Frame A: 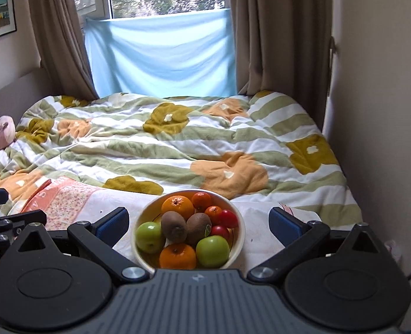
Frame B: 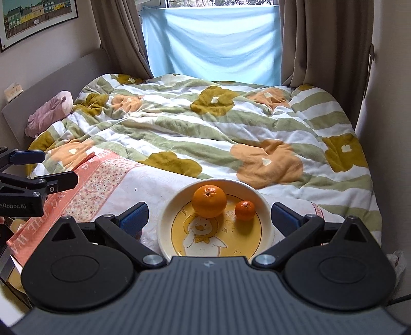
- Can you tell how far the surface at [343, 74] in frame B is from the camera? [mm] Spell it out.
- Eight hundred ninety-three millimetres
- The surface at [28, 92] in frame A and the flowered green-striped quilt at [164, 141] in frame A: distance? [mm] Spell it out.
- One thousand one hundred ninety-five millimetres
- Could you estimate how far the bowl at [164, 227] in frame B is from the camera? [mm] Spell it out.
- Three hundred thirteen millimetres
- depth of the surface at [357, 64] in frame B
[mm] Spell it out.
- Eight hundred two millimetres
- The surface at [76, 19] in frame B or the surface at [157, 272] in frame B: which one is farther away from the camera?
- The surface at [76, 19] in frame B
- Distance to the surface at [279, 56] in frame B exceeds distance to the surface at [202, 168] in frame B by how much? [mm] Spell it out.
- Four hundred ninety millimetres
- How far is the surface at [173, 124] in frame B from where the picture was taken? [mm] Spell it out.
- Eight hundred eighty-nine millimetres
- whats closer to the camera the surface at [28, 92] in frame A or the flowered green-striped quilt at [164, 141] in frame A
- The flowered green-striped quilt at [164, 141] in frame A
